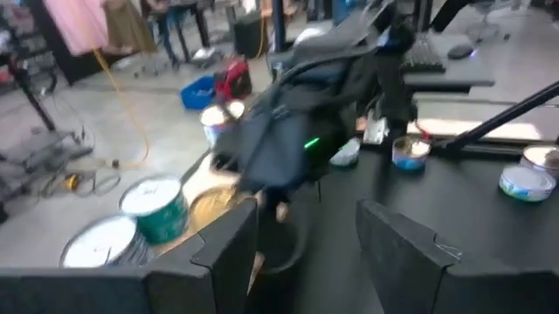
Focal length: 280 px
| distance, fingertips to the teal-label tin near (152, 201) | 34.2 centimeters |
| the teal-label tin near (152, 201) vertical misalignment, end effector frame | down: 13.2 centimeters |
